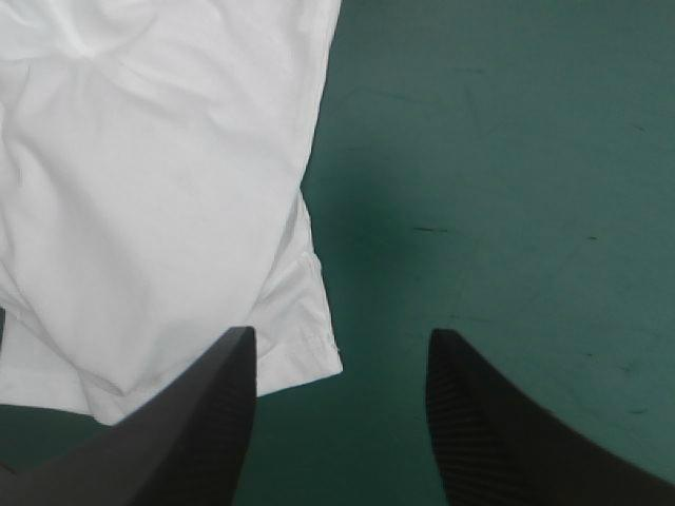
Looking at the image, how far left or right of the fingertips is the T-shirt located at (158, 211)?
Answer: 8.4 centimetres to the left
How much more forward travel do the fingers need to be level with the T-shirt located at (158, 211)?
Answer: 12.6 centimetres
